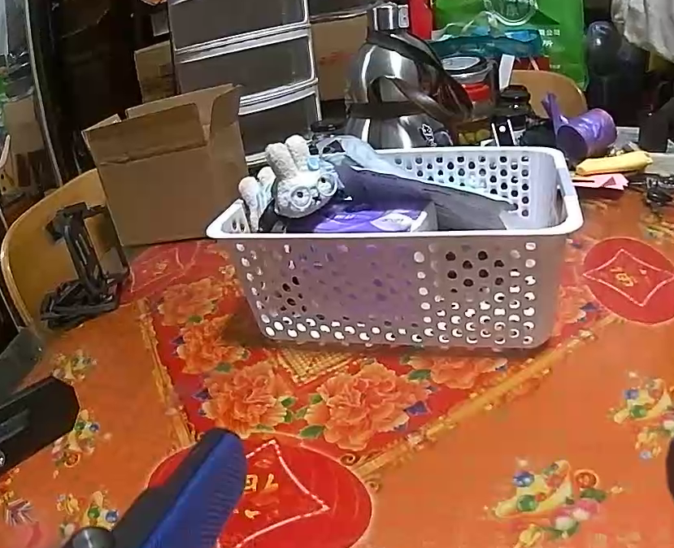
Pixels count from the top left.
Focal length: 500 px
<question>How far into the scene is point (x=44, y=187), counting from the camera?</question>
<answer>148 centimeters</answer>
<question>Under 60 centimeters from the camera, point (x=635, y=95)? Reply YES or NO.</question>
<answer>NO</answer>
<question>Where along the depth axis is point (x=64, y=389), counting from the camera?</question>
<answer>15 centimeters</answer>
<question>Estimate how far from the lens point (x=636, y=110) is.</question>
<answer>105 centimeters</answer>
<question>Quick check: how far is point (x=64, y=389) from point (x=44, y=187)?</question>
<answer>166 centimeters</answer>
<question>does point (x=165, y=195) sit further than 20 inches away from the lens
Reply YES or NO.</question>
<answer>YES</answer>
